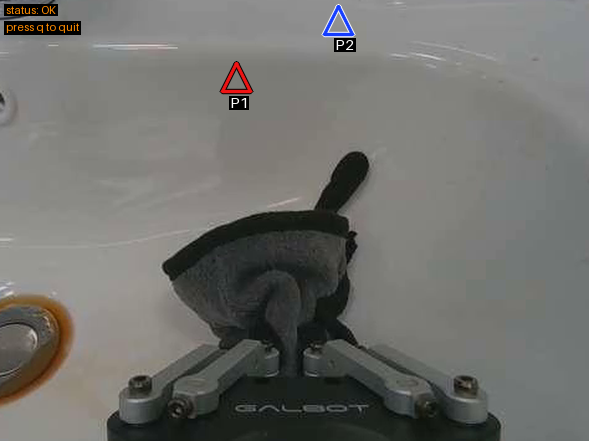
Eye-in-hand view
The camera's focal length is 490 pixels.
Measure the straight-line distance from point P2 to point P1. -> approx. 62 millimetres
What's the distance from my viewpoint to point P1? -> approx. 238 millimetres
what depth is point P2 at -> approx. 251 millimetres
